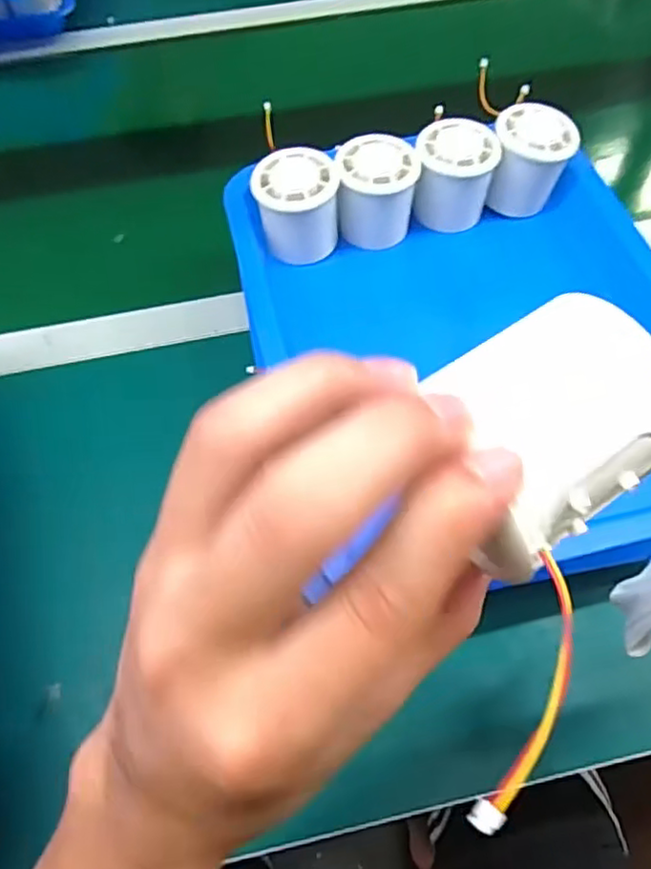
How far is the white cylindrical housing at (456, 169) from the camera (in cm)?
46.5
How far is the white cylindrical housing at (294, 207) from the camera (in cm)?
44.4
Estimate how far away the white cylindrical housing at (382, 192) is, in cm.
45.6
